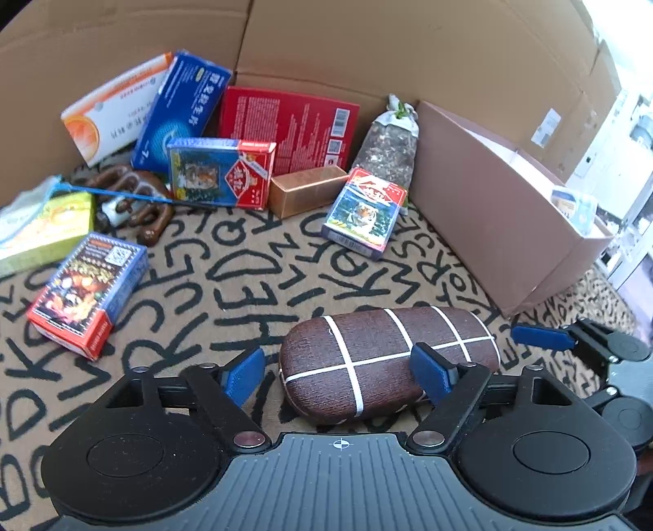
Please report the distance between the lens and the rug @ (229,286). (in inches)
8.0
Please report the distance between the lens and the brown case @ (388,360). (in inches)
5.8
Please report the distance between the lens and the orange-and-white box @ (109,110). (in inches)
7.0
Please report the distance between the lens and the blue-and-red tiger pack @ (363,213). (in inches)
10.9
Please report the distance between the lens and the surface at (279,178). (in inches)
10.1
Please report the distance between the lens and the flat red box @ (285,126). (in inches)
10.0
